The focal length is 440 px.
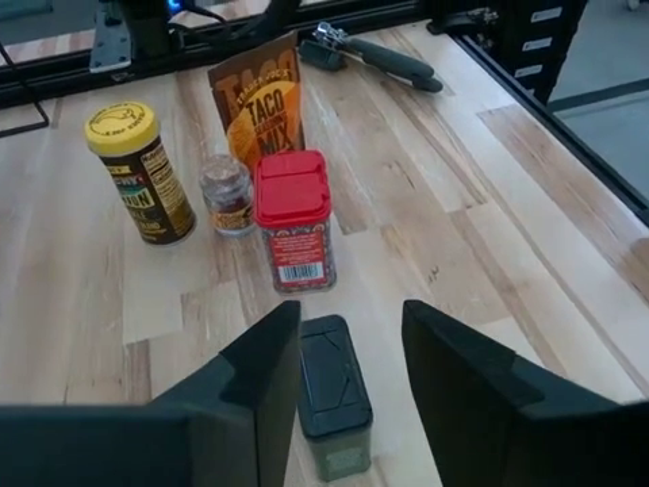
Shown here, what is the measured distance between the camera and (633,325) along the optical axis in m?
0.290

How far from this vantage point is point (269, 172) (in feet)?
0.951

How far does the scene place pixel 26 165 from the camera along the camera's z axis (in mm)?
451

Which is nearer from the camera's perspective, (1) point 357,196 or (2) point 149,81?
(1) point 357,196

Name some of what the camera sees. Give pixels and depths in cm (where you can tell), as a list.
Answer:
- yellow-capped jar (139, 172): 30.7 cm
- small clear jar (226, 194)
- red tin (292, 222): 26.7 cm

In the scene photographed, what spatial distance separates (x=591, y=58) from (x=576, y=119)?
50.0 cm

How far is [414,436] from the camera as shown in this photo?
0.839 feet

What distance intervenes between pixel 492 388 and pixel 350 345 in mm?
147

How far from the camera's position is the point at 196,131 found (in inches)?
18.40

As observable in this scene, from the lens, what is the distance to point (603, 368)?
0.274 m

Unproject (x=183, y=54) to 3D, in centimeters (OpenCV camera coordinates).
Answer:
(-17.7, -23.6, 54.5)

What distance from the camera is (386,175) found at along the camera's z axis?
40.1 cm

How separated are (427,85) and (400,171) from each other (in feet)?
0.407

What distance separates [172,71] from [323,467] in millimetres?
509

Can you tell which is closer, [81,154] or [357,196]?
[357,196]

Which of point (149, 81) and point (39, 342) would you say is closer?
point (39, 342)

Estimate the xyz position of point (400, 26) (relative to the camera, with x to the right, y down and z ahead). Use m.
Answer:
(0.102, -0.291, 0.588)

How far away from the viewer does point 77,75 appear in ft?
1.741
